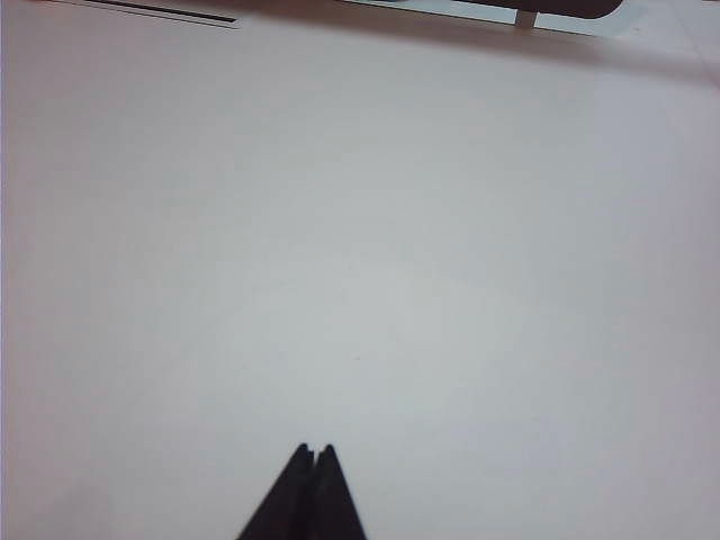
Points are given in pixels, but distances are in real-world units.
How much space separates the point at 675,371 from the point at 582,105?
31.0cm

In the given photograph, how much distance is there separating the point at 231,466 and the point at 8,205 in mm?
236

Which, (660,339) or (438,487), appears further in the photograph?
(660,339)

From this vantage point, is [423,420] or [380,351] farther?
[380,351]

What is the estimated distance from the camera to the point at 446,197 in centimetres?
35.4

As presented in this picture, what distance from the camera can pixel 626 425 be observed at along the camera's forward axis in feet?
0.748

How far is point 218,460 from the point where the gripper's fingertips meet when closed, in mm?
126

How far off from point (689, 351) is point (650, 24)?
24.06 inches

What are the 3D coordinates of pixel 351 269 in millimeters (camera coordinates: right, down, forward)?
(-9, 1, 294)

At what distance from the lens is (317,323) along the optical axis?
0.261 metres

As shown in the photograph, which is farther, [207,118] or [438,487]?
[207,118]

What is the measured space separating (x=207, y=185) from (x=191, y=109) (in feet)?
0.384

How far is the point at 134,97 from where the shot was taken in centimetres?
43.8

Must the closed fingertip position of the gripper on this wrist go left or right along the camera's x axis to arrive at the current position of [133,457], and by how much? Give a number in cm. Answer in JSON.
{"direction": "left", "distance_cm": 8.3}

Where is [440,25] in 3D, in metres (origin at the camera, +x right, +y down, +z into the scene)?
(0.091, -0.299, 0.632)

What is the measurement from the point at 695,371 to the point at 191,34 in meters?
0.556

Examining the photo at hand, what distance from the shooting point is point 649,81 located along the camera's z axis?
1.758ft

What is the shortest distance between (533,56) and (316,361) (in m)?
0.478

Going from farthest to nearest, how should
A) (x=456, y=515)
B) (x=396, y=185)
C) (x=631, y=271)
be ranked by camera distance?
1. (x=396, y=185)
2. (x=631, y=271)
3. (x=456, y=515)

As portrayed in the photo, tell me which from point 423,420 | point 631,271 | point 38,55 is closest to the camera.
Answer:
point 423,420

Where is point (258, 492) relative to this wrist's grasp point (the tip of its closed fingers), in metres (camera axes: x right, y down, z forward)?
(-0.032, 0.048, 0.101)

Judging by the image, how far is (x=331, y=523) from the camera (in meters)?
0.077

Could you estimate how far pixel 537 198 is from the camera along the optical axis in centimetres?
36.0

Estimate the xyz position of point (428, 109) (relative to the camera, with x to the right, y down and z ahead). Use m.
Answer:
(0.055, -0.141, 0.456)

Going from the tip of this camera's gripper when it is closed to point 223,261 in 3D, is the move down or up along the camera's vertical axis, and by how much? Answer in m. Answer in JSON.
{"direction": "up", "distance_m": 0.041}

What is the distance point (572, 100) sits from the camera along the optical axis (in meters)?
0.489

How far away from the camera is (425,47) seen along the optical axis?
1.874 ft
